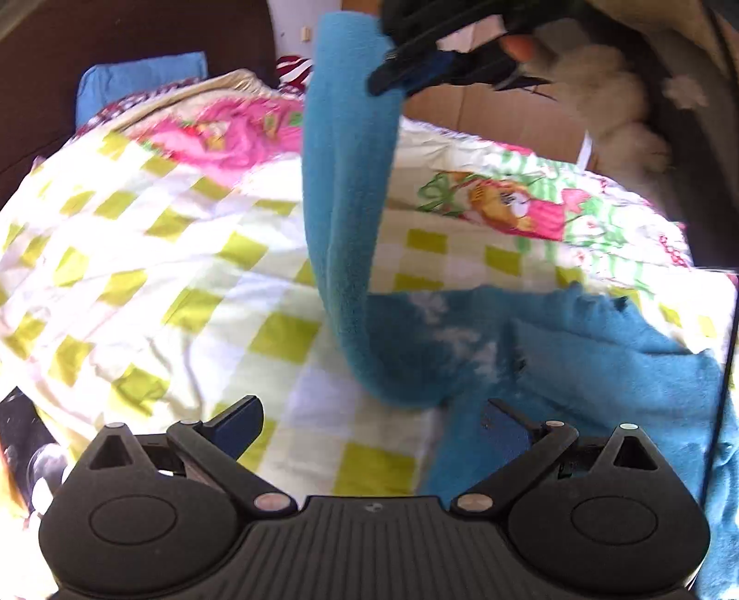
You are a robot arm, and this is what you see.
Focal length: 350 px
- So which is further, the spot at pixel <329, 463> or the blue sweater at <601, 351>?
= blue sweater at <601, 351>
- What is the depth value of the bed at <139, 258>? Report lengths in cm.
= 33.5
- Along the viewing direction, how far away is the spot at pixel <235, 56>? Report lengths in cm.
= 79.1
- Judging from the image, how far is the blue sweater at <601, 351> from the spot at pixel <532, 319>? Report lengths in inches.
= 3.5
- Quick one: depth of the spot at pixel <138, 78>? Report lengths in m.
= 0.462
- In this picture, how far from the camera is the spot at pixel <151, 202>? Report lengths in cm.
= 37.8
